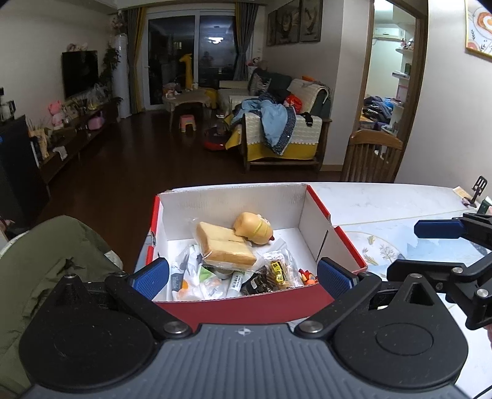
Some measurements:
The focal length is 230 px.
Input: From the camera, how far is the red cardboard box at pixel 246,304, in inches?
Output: 9.6
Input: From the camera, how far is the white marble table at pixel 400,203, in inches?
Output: 23.4
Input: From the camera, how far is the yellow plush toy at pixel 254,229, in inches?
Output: 15.9
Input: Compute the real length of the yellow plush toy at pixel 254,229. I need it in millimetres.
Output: 77
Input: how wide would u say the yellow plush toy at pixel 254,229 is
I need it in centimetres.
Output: 5.1
